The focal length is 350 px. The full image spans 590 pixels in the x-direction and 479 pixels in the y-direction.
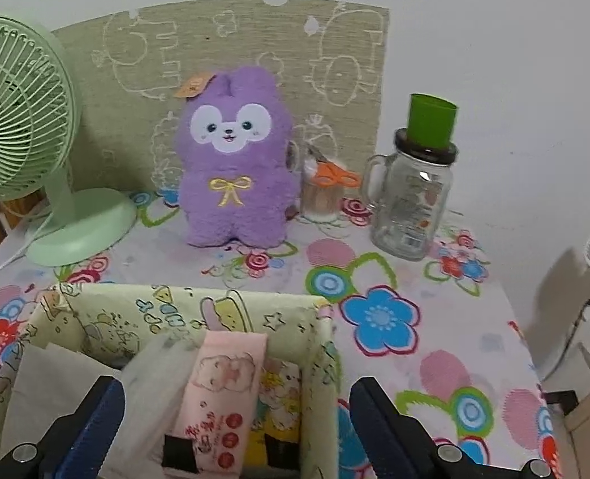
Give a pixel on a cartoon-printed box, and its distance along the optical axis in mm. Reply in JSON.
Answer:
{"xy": [317, 355], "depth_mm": 189}

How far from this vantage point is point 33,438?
12.3cm

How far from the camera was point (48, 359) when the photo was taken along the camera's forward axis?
15.4cm

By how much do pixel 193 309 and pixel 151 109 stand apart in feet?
1.162

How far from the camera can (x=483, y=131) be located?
454mm

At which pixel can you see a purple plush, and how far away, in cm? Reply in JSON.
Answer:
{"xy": [233, 175], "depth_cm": 37.3}

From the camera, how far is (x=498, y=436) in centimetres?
23.2

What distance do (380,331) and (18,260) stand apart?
1.532 feet

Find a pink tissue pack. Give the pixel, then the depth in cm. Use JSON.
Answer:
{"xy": [228, 401], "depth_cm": 16.6}

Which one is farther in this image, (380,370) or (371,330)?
(371,330)

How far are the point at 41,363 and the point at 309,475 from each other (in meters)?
0.161

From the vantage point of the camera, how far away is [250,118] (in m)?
0.381

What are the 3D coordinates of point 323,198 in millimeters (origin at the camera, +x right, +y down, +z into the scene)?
(37, -53, 443)

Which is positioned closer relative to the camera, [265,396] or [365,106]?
[265,396]

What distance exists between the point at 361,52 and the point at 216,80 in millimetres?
187

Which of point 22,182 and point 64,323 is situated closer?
point 64,323

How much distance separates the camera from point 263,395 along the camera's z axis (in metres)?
0.191

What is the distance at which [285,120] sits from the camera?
0.401 meters

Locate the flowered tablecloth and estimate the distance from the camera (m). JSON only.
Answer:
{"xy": [408, 355], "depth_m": 0.299}

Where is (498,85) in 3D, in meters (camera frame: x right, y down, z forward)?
(0.302, -0.231, 0.410)

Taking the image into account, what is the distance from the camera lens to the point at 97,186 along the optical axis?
51.1 cm
